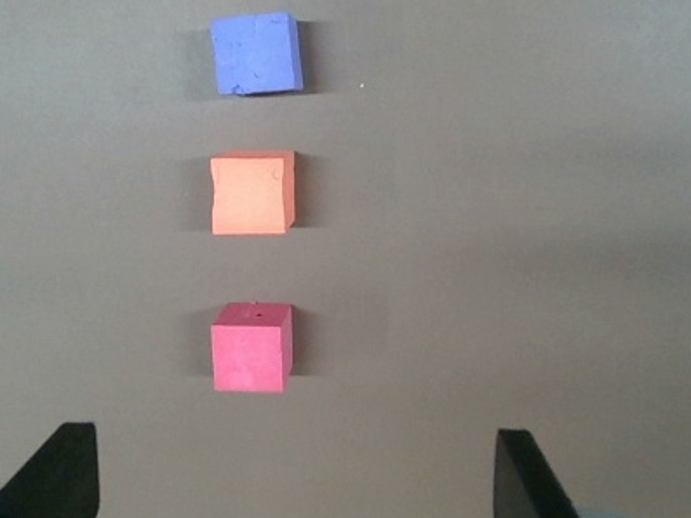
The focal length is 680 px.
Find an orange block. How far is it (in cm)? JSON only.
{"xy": [251, 193], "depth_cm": 54.1}
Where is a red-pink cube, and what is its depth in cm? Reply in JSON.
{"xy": [251, 348], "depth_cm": 56.6}
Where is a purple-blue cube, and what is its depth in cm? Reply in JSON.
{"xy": [254, 54], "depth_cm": 52.2}
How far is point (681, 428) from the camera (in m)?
0.613
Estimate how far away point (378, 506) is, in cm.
64.8
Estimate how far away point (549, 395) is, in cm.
61.6
